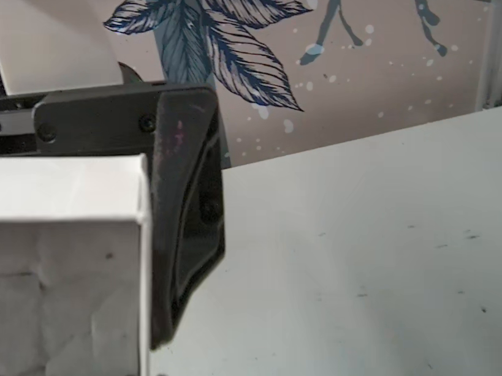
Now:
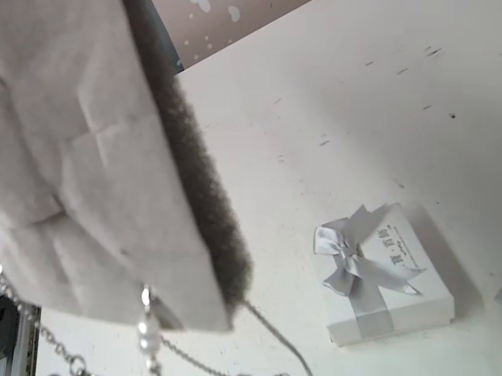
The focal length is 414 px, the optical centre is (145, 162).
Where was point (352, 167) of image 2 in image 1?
[385, 329]
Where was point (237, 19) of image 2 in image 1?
[290, 131]
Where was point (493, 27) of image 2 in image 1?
out of view
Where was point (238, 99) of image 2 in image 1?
[283, 218]
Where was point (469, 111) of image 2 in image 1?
[499, 310]
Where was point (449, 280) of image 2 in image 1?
out of view
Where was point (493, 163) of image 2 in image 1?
out of view
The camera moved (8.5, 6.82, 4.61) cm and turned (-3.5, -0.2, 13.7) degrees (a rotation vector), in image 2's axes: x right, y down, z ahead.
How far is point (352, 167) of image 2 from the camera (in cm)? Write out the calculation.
Match in image 1: (385, 329)
Lens distortion: small, but non-square pixels can throw off triangulation
Estimated depth ≈ 39.0 cm
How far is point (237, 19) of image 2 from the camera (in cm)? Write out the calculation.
Match in image 1: (290, 131)
Lens distortion: small, but non-square pixels can throw off triangulation
Estimated depth ≈ 70.5 cm
